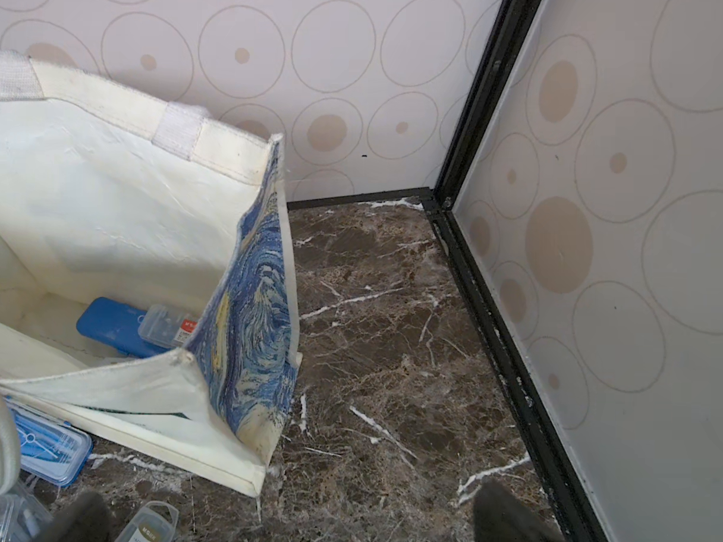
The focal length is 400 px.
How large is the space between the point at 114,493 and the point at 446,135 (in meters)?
0.620

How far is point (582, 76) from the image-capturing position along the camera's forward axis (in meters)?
0.456

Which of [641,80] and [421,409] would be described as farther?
[421,409]

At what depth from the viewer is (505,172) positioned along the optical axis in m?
0.587

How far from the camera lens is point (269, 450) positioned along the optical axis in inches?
15.69

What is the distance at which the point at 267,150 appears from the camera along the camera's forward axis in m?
0.244

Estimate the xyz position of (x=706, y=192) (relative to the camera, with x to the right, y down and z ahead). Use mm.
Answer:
(256, -55, 359)

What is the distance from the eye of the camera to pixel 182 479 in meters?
0.383

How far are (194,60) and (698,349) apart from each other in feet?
1.832

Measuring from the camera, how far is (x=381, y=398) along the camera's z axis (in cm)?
46.8

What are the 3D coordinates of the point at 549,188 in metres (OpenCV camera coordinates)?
(0.211, -0.089, 0.516)

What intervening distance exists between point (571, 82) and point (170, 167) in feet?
1.379

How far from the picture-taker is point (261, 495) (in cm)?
38.9

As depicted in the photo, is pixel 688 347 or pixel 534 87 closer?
pixel 688 347

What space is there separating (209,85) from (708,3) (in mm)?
461

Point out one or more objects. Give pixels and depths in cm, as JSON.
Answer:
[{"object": "blue case", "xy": [117, 325], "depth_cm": 42.3}]

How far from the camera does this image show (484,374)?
0.506 metres

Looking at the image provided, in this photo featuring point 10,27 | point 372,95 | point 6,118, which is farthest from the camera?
point 372,95
